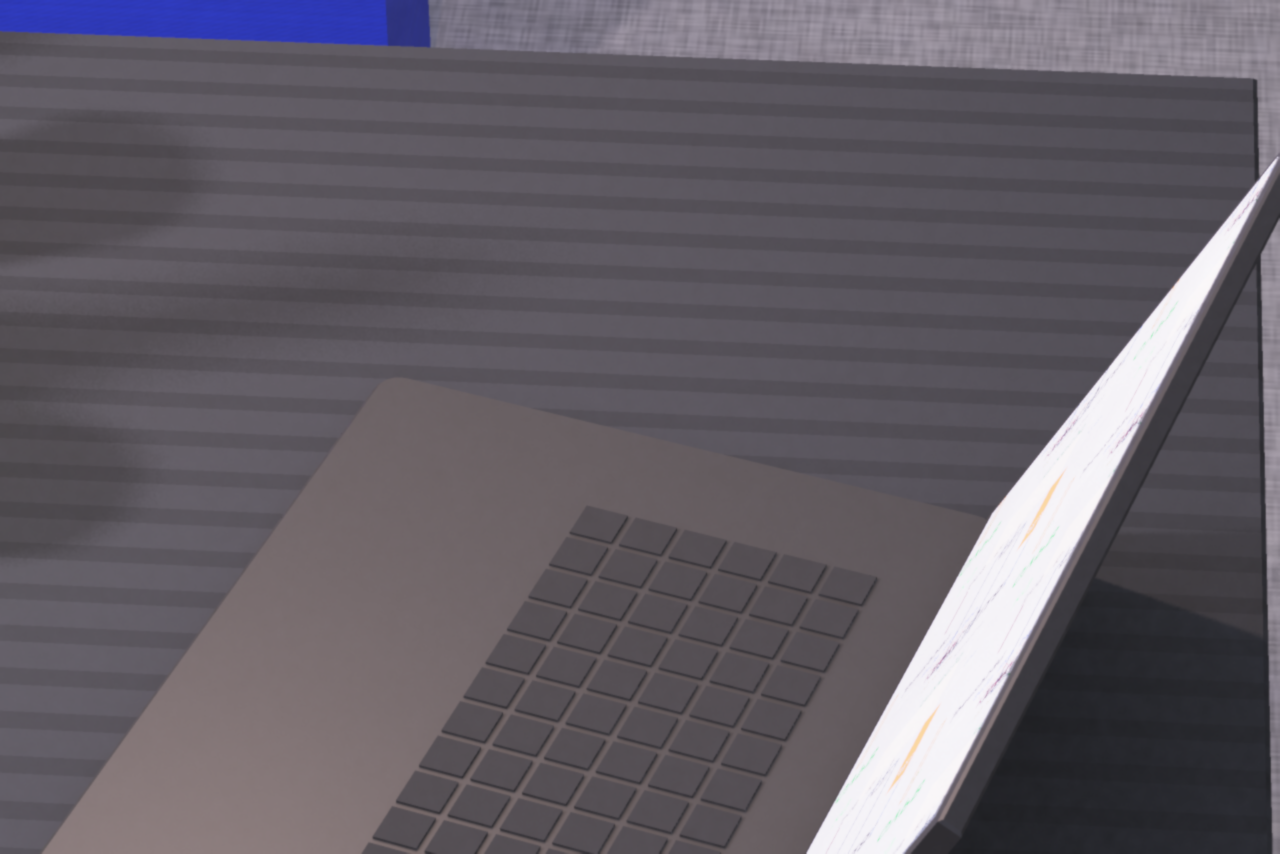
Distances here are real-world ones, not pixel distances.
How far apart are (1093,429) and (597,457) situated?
0.24 m

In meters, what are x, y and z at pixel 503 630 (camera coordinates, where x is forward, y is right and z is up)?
(1.754, -0.048, -0.071)

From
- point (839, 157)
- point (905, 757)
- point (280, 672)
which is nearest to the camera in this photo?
point (905, 757)

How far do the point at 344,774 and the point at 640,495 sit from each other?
0.18m

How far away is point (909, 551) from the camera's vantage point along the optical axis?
1785 millimetres

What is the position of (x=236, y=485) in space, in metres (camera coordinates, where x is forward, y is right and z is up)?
(1.839, -0.148, -0.021)

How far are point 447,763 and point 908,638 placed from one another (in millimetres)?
171

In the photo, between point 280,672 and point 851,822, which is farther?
point 280,672

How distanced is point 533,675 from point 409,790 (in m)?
0.07

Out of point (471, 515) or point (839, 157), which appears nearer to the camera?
point (471, 515)

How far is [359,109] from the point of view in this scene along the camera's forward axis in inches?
79.82

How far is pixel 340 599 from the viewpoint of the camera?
176.8 cm

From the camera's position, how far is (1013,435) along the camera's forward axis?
6.089 feet

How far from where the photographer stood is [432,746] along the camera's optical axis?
1.71m

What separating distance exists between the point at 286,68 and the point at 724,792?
48.6cm

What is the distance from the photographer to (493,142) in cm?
200.8

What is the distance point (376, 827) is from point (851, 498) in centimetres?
23.8

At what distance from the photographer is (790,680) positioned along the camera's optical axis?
173.0cm

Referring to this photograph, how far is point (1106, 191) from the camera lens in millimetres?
1977

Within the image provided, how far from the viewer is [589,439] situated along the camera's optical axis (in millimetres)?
1838

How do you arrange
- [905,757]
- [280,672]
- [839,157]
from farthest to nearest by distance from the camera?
[839,157] > [280,672] > [905,757]

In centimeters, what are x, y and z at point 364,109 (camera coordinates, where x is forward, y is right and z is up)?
(202.7, -11.1, 12.8)

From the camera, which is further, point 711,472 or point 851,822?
point 711,472
